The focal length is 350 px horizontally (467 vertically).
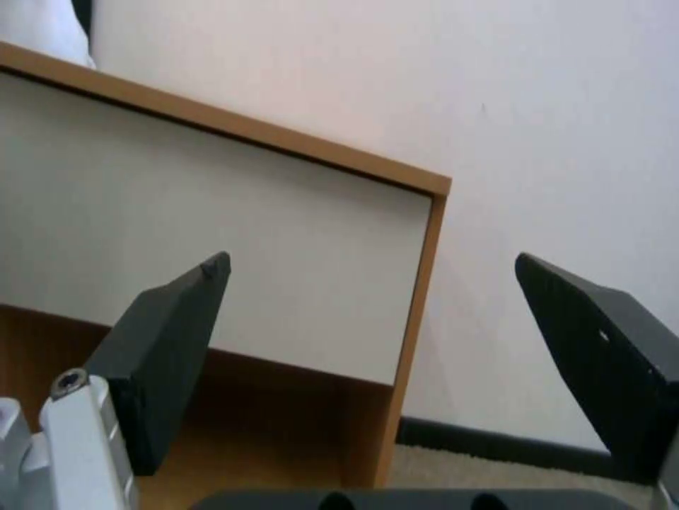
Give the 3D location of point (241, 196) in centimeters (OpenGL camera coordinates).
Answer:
(-8.2, 3.7, -29.0)

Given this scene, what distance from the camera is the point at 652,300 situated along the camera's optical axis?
0.668 metres

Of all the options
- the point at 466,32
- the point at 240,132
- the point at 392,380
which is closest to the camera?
the point at 240,132

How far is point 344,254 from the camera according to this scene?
30.9 centimetres

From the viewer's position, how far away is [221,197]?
0.289m

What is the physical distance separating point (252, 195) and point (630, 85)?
2.196 feet

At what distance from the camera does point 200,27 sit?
0.568 m

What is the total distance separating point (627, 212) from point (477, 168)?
0.291 meters

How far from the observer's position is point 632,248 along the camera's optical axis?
64.6 cm

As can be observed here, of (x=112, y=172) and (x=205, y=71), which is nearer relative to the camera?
(x=112, y=172)

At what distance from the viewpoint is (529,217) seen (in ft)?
2.095

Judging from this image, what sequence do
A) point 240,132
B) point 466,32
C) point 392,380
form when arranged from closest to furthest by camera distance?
point 240,132
point 392,380
point 466,32

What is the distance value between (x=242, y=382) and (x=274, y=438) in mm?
129

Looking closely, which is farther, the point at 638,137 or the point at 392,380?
the point at 638,137

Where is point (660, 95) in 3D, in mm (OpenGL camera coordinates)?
(551, 207, -590)

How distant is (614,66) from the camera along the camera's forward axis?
1.910 feet

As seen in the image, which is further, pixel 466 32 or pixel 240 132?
pixel 466 32

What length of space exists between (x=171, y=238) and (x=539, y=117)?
1.985 ft

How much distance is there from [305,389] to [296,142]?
48.3 cm

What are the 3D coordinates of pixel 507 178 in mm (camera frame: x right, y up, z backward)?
(304, 105, -624)

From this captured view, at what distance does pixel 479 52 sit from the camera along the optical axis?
22.91 inches

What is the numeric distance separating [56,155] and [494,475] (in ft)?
2.726

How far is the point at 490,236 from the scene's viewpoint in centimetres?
64.8
